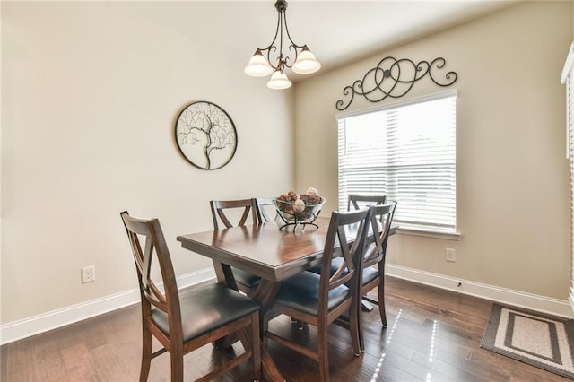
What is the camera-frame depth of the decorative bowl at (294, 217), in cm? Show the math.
Edges: (272, 200), (325, 201)
Physical size parallel to the image plane ≈ 36.9 cm
Size in the image = sqrt((325 - 272)^2 + (201 - 200)^2) = 53 px
Focal length ≈ 270 px
Distance = focal length * physical size / size in the image = 270 * 36.9 / 53 = 188.0 cm
